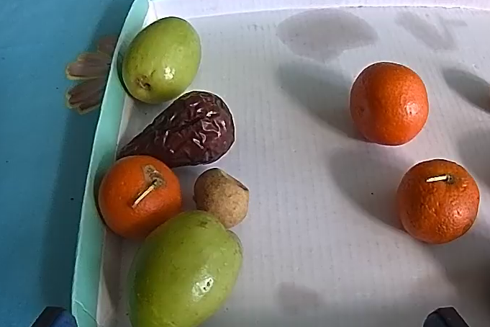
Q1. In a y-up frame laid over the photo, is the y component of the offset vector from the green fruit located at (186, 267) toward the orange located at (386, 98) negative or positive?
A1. positive

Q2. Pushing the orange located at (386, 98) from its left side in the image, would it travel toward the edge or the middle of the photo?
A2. the edge

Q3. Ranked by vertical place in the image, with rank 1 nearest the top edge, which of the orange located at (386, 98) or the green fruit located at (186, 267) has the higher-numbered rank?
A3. the green fruit

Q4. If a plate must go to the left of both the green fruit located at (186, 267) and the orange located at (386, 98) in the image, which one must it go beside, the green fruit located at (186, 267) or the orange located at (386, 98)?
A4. the green fruit

